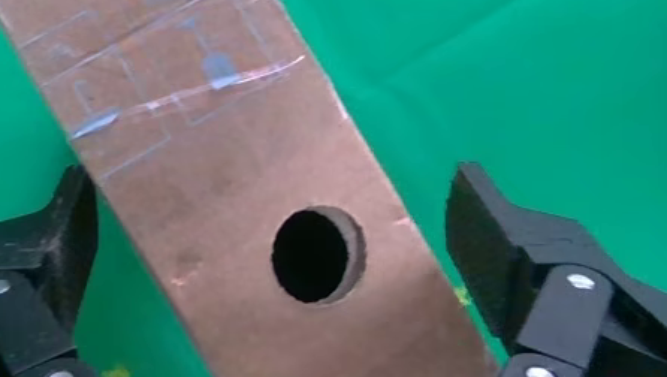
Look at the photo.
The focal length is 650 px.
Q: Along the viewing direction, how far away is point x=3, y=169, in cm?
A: about 32.1 centimeters
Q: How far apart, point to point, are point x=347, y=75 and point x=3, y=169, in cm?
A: about 19.8 centimeters
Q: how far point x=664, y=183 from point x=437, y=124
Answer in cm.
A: about 15.7 centimeters
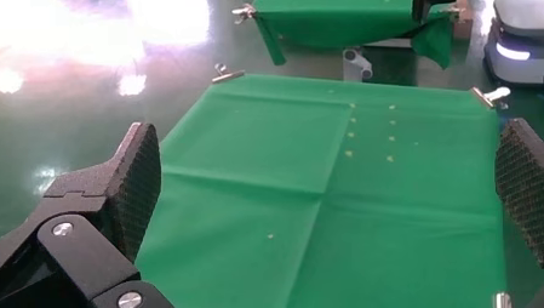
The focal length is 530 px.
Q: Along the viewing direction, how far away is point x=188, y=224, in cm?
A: about 77.2 centimeters
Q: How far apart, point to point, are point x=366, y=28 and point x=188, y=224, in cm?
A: about 84.6 centimeters
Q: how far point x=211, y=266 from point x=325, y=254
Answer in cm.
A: about 15.2 centimeters
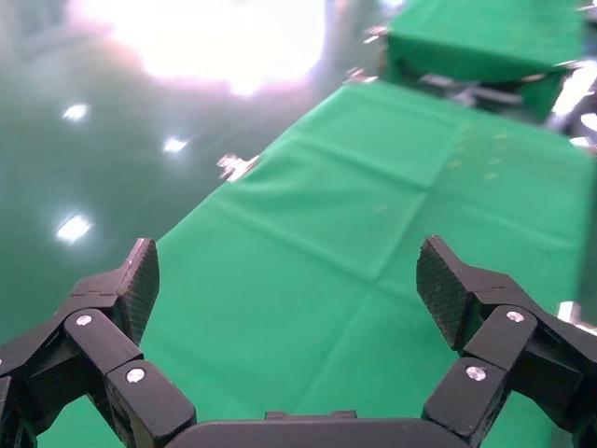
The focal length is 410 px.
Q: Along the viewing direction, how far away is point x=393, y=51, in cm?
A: about 136.1 centimeters
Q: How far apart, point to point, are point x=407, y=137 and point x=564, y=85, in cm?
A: about 72.0 centimeters
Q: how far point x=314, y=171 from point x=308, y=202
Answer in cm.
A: about 8.6 centimeters
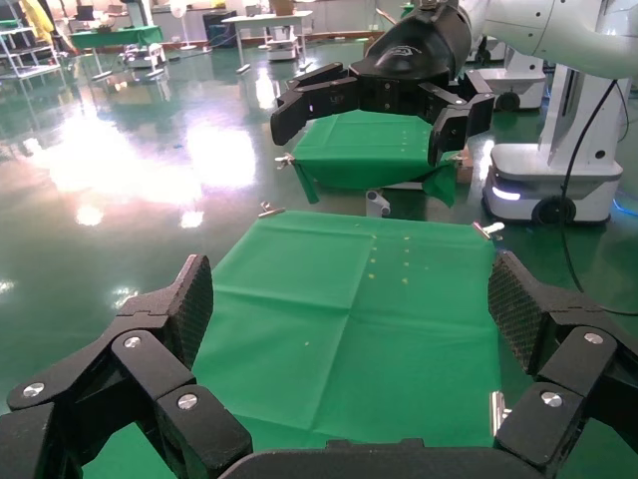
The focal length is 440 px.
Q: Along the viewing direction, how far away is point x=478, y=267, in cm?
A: about 90.5 centimeters
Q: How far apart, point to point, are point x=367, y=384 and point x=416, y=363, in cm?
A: about 9.0 centimeters
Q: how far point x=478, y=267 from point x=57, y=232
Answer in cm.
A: about 195.8 centimeters
